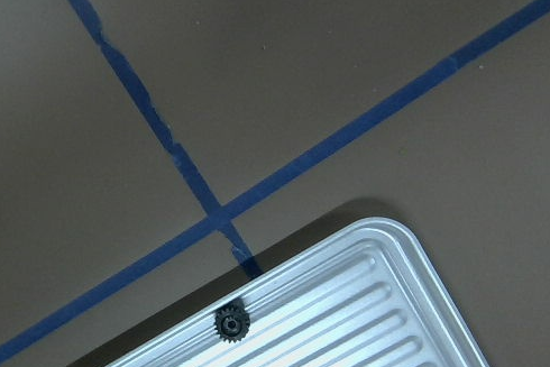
Query: Is the gear located at (x=230, y=318) found to the left or right of the metal tray located at (x=356, y=318) in this wrist-cam image?
Result: left
Query: Is the measured width of the gear located at (x=230, y=318) above 0.008 m? Reply YES or NO.
Result: YES
